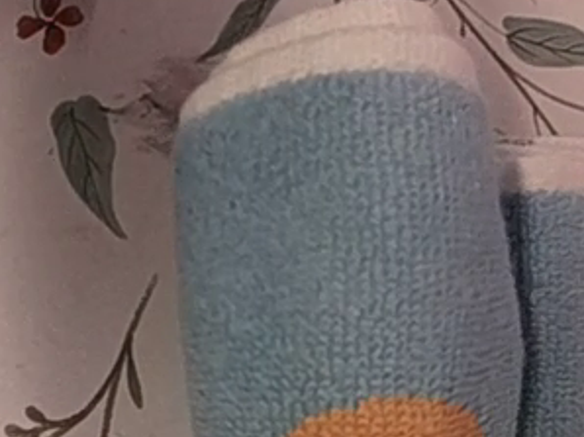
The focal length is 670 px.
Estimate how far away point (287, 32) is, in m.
0.085
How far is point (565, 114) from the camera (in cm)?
14.4
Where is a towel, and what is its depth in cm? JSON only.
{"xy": [353, 336], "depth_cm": 7.6}
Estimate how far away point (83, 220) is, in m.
0.127
